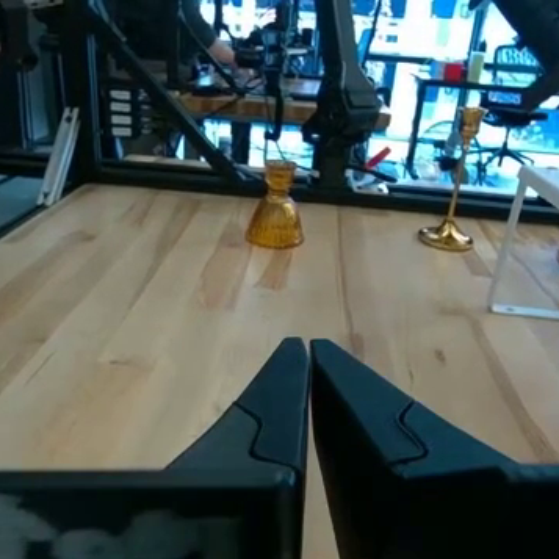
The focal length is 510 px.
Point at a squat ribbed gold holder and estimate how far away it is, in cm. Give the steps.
Pixel: (274, 227)
Edges: (274, 162), (274, 248)
Size in pixels = 248 - 162 = 86 px
Actual size ≈ 9.7 cm
Depth = focal length · actual size / size in pixels = 510 · 9.7 / 86 = 57.5 cm
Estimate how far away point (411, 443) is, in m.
0.063
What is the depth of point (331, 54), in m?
0.669
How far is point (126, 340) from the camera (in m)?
0.398
